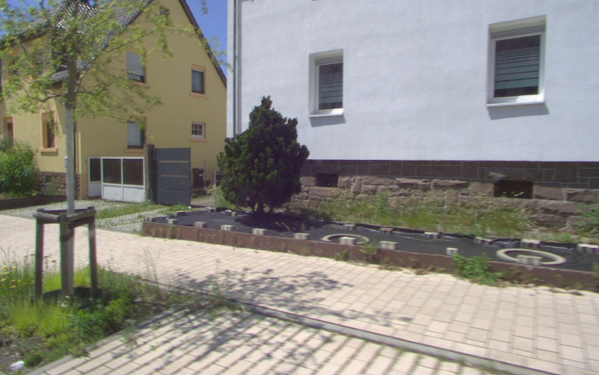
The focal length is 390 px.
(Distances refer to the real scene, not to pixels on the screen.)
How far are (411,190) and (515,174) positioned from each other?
1.89 m

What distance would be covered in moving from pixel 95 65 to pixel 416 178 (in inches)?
245

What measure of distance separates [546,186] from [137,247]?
725cm

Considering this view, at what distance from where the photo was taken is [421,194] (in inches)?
317

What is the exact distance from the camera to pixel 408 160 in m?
8.10

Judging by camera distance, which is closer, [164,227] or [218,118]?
[164,227]

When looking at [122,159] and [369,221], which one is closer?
[369,221]

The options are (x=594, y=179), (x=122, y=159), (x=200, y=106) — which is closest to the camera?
(x=594, y=179)

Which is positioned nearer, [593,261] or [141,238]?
[593,261]

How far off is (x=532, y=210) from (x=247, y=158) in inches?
206

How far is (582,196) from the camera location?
6.68m

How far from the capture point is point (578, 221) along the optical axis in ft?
22.0

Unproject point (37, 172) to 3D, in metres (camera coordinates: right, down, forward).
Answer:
(-9.88, -0.53, 14.35)

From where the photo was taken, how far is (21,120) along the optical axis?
17394mm

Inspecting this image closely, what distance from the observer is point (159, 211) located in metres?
11.5

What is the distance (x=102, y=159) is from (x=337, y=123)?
9.80 metres

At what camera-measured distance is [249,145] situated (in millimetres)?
7568

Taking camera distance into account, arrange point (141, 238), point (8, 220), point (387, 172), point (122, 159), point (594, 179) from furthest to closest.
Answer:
point (122, 159) > point (8, 220) > point (387, 172) > point (141, 238) > point (594, 179)

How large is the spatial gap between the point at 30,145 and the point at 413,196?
45.6 ft

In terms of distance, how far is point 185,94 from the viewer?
18941 mm

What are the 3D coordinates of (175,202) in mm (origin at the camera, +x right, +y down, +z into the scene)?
(-3948, 439, 12311)

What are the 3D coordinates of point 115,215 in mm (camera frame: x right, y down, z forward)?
(-5315, 771, 11128)

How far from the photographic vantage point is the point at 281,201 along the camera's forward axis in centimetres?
789
